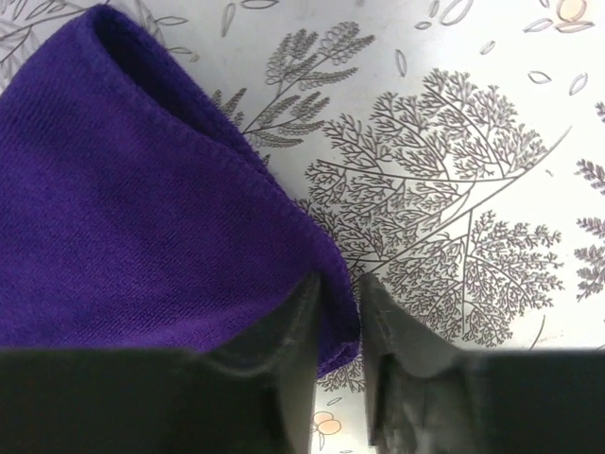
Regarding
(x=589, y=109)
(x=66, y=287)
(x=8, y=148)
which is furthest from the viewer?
(x=66, y=287)

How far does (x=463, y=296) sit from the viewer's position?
150mm

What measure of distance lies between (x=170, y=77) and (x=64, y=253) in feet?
0.25

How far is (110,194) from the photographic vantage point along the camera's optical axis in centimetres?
14.4

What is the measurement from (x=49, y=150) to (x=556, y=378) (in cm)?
15.2

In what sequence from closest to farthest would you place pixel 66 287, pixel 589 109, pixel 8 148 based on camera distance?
pixel 589 109
pixel 8 148
pixel 66 287

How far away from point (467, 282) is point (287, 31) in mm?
105

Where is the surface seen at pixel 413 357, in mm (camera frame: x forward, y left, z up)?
(75, -21, -24)

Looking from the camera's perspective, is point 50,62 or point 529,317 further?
point 529,317

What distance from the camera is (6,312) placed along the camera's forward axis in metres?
0.17

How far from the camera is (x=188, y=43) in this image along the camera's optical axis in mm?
128

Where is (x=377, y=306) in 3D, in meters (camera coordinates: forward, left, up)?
(0.112, -0.021, -0.022)

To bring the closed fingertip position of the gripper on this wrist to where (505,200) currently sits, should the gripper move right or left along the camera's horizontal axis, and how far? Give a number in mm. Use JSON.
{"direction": "right", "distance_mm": 55}

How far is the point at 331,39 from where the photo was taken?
0.12 meters

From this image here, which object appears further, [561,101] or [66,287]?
[66,287]

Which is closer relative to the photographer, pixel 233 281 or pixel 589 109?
pixel 589 109

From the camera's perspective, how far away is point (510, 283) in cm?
14.5

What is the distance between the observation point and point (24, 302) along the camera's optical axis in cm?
16.5

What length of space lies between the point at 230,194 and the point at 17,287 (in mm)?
92

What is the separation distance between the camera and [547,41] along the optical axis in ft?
0.37

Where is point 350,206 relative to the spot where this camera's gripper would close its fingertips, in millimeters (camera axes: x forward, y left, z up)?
(-7, -3, 26)

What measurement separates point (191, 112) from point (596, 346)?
17.4 centimetres

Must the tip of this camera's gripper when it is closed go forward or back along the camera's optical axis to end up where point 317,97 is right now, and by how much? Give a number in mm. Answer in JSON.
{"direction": "back", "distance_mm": 20}

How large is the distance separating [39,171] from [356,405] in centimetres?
15.0

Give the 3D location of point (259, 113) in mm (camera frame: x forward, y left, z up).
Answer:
(133, 13, 36)

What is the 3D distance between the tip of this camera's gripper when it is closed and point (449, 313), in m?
0.05

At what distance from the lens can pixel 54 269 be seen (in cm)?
15.7
